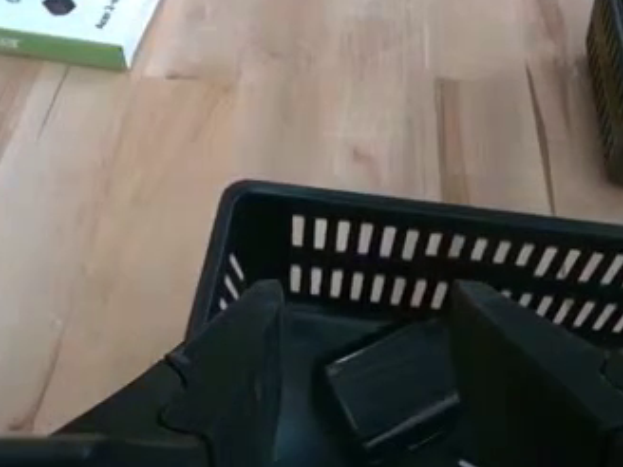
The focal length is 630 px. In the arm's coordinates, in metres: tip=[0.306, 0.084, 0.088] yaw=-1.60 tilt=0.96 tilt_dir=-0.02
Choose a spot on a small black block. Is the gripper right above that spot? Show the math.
Small black block: at (361, 410)
Where the gripper would land: (366, 430)
Error right in the image ≈ 0.000 m
Error up in the image ≈ 0.005 m
Image right, in the arm's axes = (cos(yaw), sin(yaw)) = (cos(-1.60), sin(-1.60)) = (-0.029, -1.000)
Image up, in the arm's axes = (-sin(yaw), cos(yaw)) = (1.000, -0.029)
Move = error right × image right + error up × image up = 0.000 × (-0.029, -1.000) + 0.005 × (1.000, -0.029) = (0.005, 0.000) m
Target = tip + move = (0.306, 0.084) + (0.005, 0.000) = (0.311, 0.084) m
Distance to move = √(0.005² + 0.000²) = 0.005 m
Lined up (within 0.02 m)? 0.005 < 0.02, so yes
